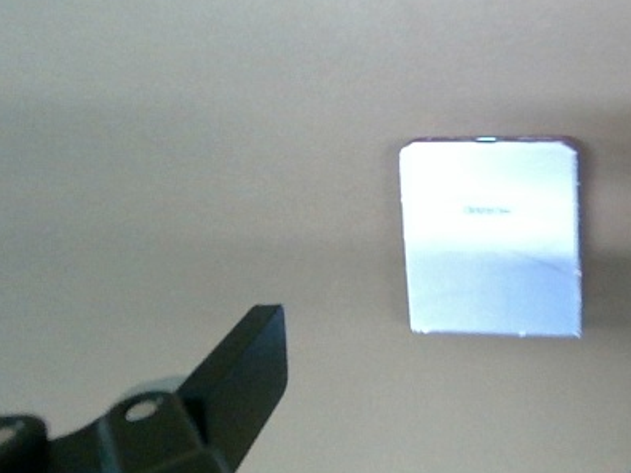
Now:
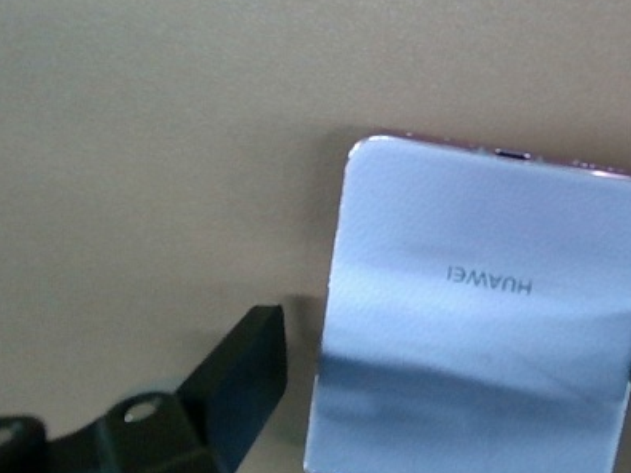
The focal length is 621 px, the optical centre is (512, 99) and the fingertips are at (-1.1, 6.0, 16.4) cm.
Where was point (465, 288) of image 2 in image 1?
[475, 217]
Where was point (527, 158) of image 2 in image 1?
[500, 139]
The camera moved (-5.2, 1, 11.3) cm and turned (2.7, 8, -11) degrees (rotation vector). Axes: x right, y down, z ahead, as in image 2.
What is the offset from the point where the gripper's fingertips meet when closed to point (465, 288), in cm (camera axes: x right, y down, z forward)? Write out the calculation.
In image 1: (475, 217)
Lens distortion: small
Without the rotation = (475, 217) rotated by (-2.7, -8, 11) degrees = (361, 232)
Parallax in x = 361 - 465 = -104 px
Pixels from centre = 361 - 512 = -151 px
Depth = (focal length * move right - pixels from centre * move ahead) / parallax = (621 * (-5.2) - (-151) * 11.3) / (-104) = (-3229.2 - (-1706.3)) / (-104) = -1522.9 / (-104) = 14.6 cm
Right of the camera = (x - centre x) * depth / focal length = (465 - 512) * 14.6 / 621 = -1.1 cm
Down from the camera = (y - centre y) * depth / focal length = (288 - 99) * 14.6 / 621 = 4.4 cm
From the fingertips = (right, down, depth) - fingertips = (-1.1, 4.4, 14.6) - (-1.1, 6.0, 16.4) = (0.0, -1.6, -1.8) cm
Is that point where the fingertips would close? maybe
